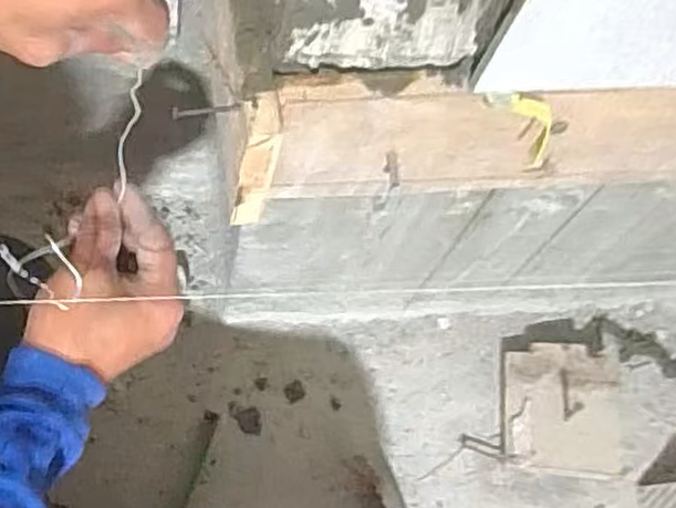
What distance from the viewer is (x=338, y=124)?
446 millimetres

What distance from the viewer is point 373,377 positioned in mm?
763

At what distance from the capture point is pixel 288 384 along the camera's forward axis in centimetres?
74.3

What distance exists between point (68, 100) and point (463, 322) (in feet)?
1.453

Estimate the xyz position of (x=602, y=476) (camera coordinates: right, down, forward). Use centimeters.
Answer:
(22.8, 20.5, 74.3)

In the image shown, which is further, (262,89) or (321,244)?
(321,244)

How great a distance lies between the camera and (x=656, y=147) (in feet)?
1.720

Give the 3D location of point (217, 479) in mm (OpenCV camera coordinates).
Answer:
(-113, 212, 683)

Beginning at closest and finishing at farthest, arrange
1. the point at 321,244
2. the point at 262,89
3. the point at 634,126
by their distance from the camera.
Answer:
the point at 262,89, the point at 634,126, the point at 321,244

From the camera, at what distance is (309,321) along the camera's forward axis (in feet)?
2.508

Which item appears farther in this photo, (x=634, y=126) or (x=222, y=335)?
(x=222, y=335)

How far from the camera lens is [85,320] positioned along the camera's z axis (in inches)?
14.51

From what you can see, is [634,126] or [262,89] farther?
[634,126]

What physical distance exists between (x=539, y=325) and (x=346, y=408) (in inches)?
8.35

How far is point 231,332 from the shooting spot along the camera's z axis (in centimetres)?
75.9

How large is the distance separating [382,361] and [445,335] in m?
0.069

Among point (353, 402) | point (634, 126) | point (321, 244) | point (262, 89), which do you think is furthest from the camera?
point (353, 402)

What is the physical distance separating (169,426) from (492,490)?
30.6cm

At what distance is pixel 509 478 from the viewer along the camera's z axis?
743mm

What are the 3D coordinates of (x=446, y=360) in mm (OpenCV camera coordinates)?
(99, 108, 785)

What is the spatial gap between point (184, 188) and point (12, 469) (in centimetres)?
51.4

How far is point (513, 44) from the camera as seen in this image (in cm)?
41.4
